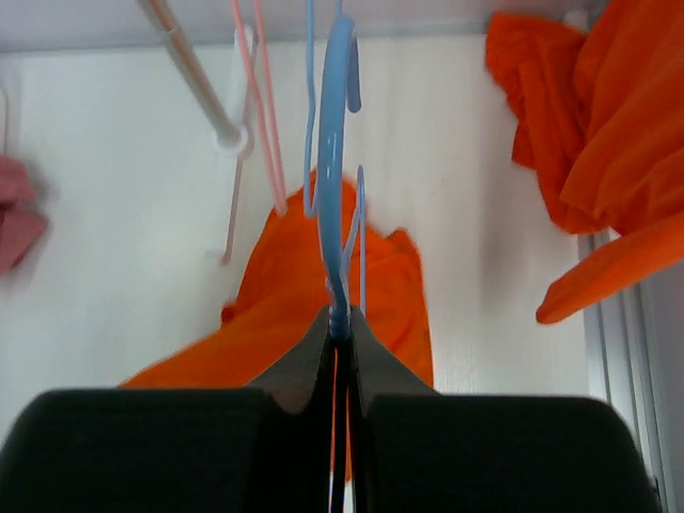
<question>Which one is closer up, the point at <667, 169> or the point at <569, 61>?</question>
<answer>The point at <667, 169></answer>
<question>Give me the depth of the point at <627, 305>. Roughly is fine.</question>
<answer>About 56 centimetres</answer>
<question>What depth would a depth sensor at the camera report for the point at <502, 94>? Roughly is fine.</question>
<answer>About 62 centimetres</answer>
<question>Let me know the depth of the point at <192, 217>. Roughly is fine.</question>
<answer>About 61 centimetres</answer>
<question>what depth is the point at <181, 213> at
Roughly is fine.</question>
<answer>About 62 centimetres</answer>
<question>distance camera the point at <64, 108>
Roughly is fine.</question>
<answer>About 67 centimetres</answer>
